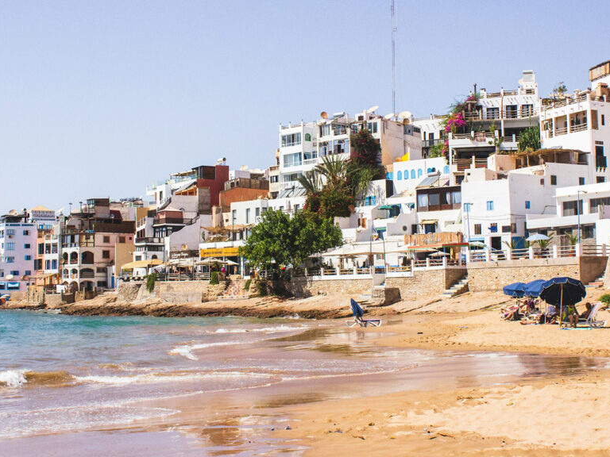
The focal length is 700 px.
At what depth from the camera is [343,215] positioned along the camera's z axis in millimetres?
67889

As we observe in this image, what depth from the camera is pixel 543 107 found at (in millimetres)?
68655

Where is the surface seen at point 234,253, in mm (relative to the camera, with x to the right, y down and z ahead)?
(-7245, 2581, 72054)

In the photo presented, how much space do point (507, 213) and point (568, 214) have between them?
454 cm

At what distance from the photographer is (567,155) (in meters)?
60.0

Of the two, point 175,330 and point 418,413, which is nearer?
point 418,413

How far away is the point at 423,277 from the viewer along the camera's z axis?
4726cm

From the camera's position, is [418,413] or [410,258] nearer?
[418,413]

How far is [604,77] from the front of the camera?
7186cm

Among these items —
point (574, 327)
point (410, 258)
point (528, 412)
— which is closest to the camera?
point (528, 412)

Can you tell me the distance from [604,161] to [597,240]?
1741 cm

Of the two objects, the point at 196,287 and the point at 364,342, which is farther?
the point at 196,287

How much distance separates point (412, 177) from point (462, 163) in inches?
209

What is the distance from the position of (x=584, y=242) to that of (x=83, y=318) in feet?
157

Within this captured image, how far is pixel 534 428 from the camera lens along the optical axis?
9.63 m

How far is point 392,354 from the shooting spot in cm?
2246

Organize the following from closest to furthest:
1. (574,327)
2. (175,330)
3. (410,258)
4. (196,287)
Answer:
1. (574,327)
2. (175,330)
3. (410,258)
4. (196,287)

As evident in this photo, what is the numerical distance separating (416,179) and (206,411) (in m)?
57.1

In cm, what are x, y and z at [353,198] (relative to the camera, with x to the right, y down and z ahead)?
(495, -302, 7056)

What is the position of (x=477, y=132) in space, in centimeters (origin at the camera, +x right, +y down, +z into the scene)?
(1783, -988, 7168)

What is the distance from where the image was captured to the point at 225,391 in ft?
53.3

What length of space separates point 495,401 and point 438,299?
3287 cm

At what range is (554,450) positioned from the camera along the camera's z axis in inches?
330
